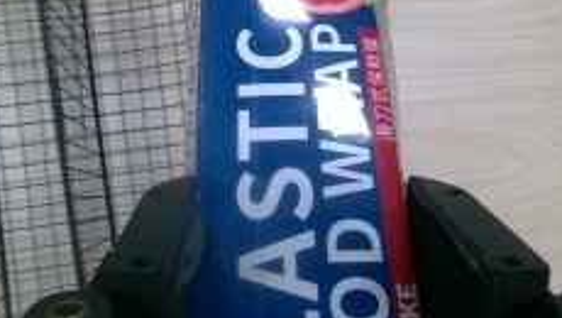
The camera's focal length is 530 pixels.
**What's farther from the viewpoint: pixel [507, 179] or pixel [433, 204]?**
pixel [507, 179]

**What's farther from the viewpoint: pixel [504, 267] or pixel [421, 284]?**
pixel [421, 284]

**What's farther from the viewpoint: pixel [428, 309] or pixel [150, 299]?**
pixel [428, 309]

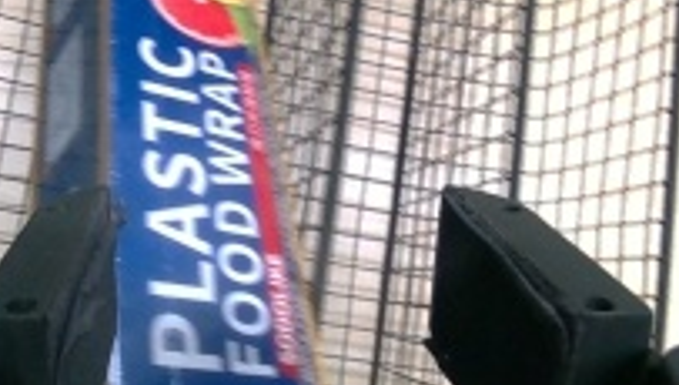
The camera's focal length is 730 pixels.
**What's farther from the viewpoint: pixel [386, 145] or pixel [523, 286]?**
pixel [386, 145]

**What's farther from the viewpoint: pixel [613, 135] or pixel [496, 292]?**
pixel [613, 135]

